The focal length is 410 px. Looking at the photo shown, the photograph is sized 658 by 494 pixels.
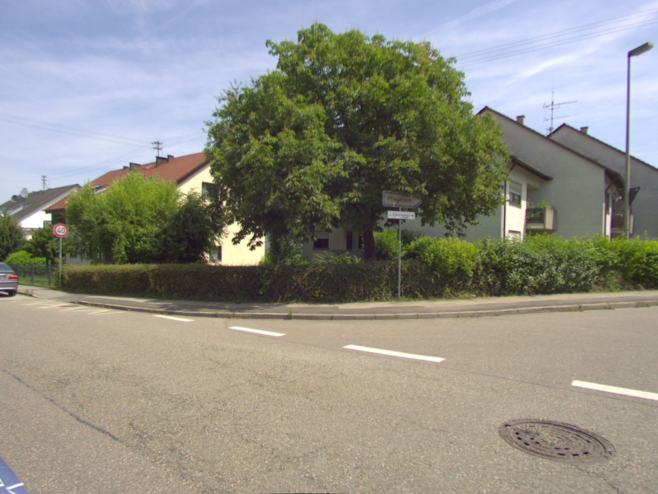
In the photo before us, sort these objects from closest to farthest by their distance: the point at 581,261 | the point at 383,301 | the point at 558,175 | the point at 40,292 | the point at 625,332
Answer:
the point at 625,332 < the point at 383,301 < the point at 581,261 < the point at 40,292 < the point at 558,175

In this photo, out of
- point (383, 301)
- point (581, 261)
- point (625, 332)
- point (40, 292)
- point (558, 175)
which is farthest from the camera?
point (558, 175)

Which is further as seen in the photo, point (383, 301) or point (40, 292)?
point (40, 292)

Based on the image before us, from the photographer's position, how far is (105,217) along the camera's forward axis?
23637 mm

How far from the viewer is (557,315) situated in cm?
1020

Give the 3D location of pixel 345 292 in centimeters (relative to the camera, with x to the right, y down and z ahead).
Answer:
(45, 128, 1179)

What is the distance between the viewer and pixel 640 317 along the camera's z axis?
9.93 m

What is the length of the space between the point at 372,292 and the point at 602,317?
5.39 m

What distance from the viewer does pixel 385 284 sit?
39.0 ft

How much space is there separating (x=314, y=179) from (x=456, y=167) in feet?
14.6

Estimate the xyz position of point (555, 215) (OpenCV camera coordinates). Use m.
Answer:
(14.31, -1.95, 26.84)

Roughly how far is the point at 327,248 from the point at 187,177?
496 inches

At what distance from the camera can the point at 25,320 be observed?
9.60 meters

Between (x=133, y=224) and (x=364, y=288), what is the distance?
20.4 metres

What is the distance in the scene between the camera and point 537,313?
10446 mm

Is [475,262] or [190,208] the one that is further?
[190,208]

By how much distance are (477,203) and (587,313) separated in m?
5.14

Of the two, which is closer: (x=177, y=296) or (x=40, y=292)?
(x=177, y=296)

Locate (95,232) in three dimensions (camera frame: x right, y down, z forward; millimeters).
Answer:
(-15437, -920, 26284)

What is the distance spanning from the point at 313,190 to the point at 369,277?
2.87 metres

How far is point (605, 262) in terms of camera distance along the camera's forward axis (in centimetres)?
1415

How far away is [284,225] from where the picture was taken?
12967 millimetres

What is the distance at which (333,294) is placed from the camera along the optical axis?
1184 centimetres
